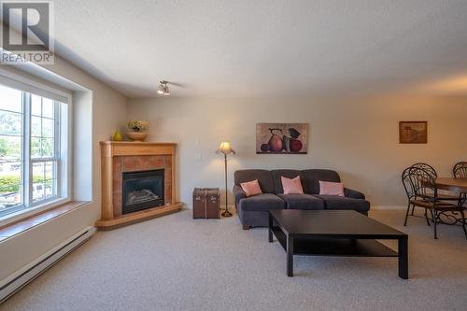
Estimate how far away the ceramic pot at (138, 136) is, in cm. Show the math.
Edge pixels: (127, 136), (146, 136)
Real size: about 35.6 cm
Apparent size = 146 - 127 = 19 px
Focal length: about 210 px
Distance = focal length * real size / apparent size = 210 * 35.6 / 19 = 393.5 cm
